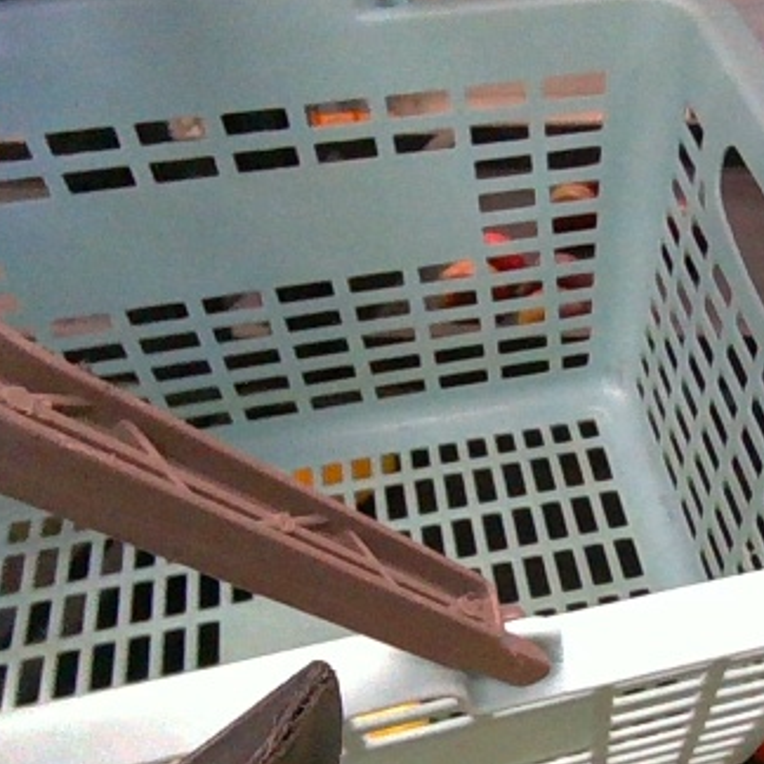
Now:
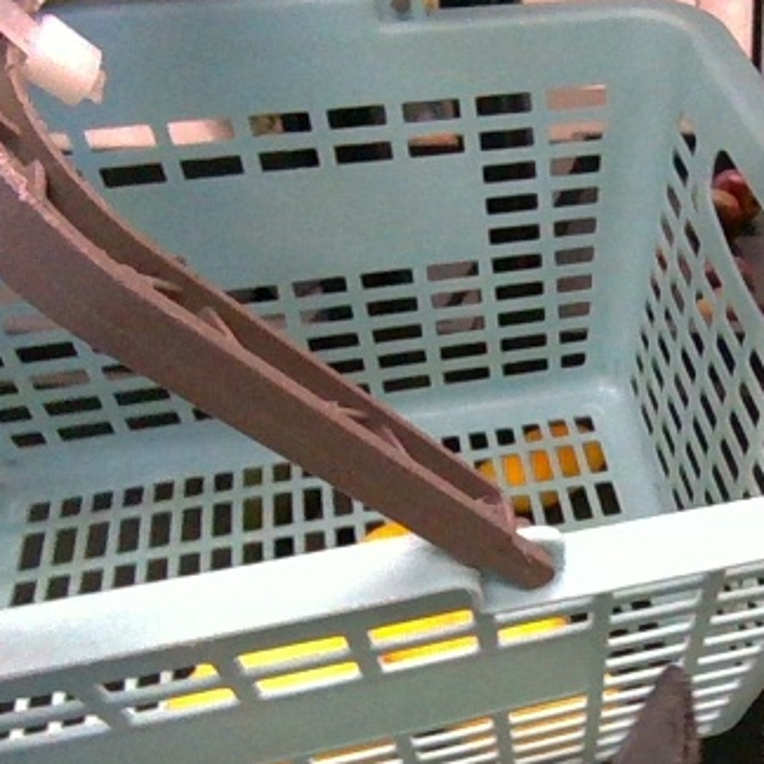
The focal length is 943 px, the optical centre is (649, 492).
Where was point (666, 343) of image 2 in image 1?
[673, 347]
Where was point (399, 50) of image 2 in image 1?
[380, 39]
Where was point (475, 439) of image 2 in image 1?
[473, 447]
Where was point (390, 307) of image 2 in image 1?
[380, 311]
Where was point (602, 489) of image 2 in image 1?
[607, 498]
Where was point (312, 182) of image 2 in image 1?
[292, 183]
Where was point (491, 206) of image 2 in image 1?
[485, 203]
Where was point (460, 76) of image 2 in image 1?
[448, 66]
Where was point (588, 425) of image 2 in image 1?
[591, 429]
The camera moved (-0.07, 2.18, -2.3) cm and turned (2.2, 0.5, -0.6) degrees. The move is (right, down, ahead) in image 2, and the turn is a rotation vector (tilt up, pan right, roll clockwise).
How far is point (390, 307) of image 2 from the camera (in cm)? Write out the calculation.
Same point in image 1: (380, 311)
Lens distortion: small
Without the rotation = (380, 311) rotated by (-2.2, -0.5, 0.6) degrees = (375, 345)
Disparity in y = 345 - 307 = 38 px
Pixels from centre = 345 - 492 = -147 px
Depth = (focal length * move down - pixels from centre * move ahead) / disparity = (943 * 2.18 - (-147) * (-2.3)) / 38 = (2055.74 - 338.1) / 38 = 1717.64 / 38 = 45.2 cm
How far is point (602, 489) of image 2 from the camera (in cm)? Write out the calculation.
Same point in image 1: (607, 498)
Lens distortion: small
Without the rotation = (607, 498) rotated by (-2.2, -0.5, 0.6) degrees = (598, 534)
Disparity in y = 534 - 489 = 45 px
Pixels from centre = 534 - 492 = 42 px
Depth = (focal length * move down - pixels from centre * move ahead) / disparity = (943 * 2.18 - 42 * (-2.3)) / 45 = (2055.74 - (-96.6)) / 45 = 2152.34 / 45 = 47.8 cm
